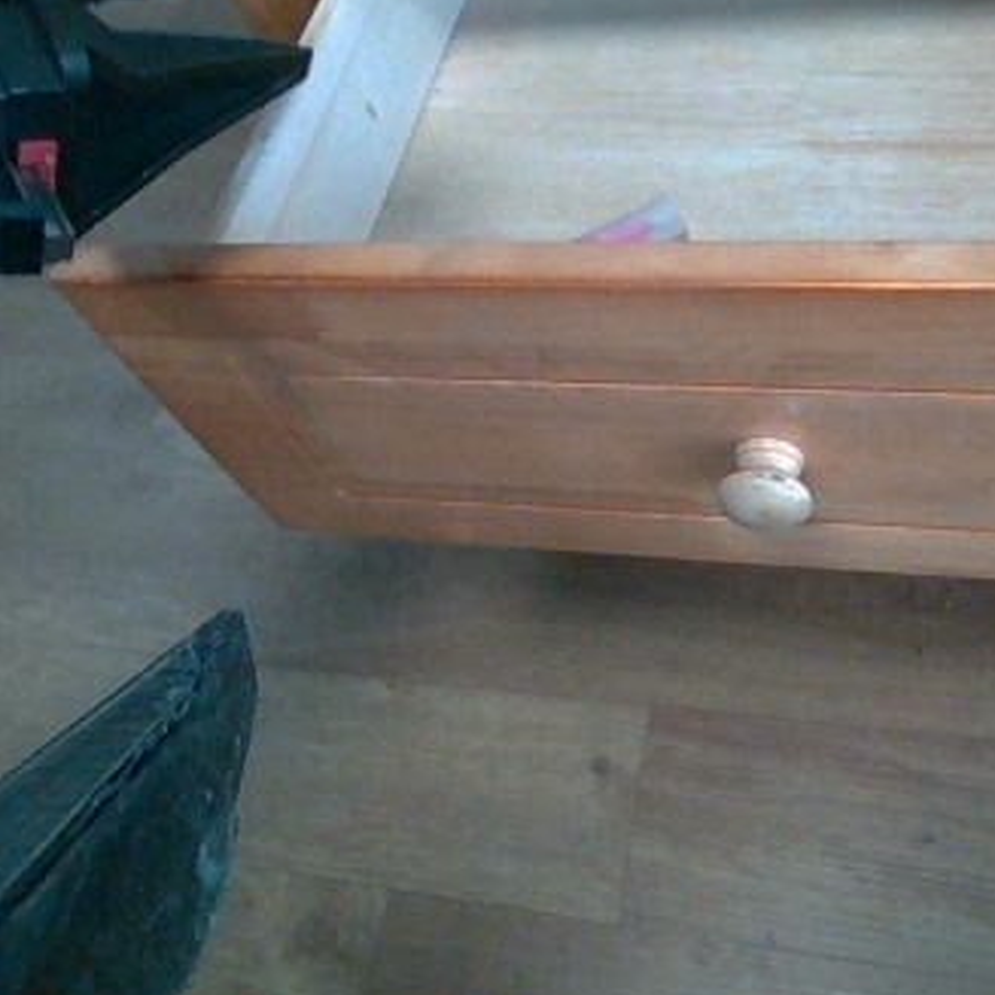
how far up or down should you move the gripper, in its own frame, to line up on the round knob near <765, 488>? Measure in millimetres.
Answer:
Move 115 millimetres down.
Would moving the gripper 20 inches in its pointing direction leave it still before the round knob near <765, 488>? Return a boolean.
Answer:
False
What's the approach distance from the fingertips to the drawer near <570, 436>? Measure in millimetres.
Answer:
212 millimetres in the pointing direction.
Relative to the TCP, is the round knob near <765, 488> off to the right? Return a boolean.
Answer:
True
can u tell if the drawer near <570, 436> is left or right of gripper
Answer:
Left.
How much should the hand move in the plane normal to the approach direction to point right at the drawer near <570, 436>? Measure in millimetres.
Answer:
It's 26 millimetres left and 118 millimetres down.
